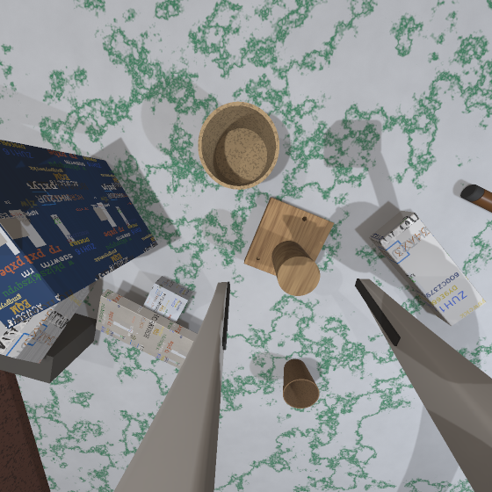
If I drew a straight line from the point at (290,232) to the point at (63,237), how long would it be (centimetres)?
21.9
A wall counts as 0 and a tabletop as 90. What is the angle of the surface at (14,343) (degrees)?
40
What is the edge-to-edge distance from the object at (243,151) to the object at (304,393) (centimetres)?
24.9
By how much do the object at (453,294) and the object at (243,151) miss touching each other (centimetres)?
15.3
